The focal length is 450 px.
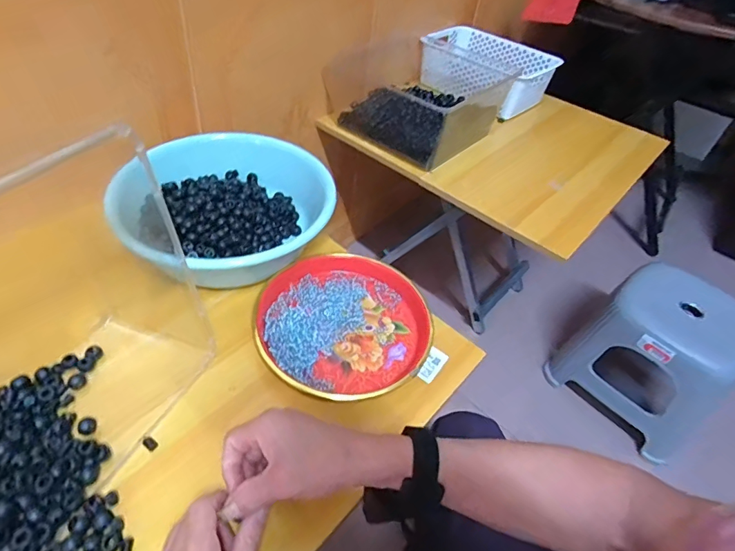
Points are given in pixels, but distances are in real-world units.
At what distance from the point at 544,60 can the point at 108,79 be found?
877mm

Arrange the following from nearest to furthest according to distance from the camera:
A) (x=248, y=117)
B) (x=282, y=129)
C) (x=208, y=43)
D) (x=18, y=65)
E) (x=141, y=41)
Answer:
(x=18, y=65) < (x=141, y=41) < (x=208, y=43) < (x=248, y=117) < (x=282, y=129)

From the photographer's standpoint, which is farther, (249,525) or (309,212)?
(309,212)

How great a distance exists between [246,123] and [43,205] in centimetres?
35.7

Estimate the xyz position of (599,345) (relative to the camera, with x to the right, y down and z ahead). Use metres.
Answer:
(0.480, 0.143, 0.971)

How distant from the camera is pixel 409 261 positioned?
133.7 cm

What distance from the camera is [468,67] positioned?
96.3 centimetres

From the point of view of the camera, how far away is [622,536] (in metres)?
0.364

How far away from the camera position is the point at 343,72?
906 mm

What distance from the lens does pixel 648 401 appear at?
1099mm

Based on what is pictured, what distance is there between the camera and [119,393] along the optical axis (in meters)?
0.504

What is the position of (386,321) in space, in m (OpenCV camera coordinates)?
(0.024, 0.059, 0.597)

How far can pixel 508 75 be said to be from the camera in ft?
2.969

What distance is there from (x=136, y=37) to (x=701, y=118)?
178.4cm

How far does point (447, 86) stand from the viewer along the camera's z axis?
102.6 cm

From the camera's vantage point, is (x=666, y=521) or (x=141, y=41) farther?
(x=141, y=41)

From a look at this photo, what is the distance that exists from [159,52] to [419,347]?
21.95 inches

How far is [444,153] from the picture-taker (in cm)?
101.2

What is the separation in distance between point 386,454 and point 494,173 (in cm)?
104.4

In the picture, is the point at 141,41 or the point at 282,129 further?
the point at 282,129

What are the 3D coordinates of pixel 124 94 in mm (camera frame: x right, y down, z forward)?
(-355, -265, 623)

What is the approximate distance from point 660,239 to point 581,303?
14.40 inches

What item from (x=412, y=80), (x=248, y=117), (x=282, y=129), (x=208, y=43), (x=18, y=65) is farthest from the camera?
(x=412, y=80)
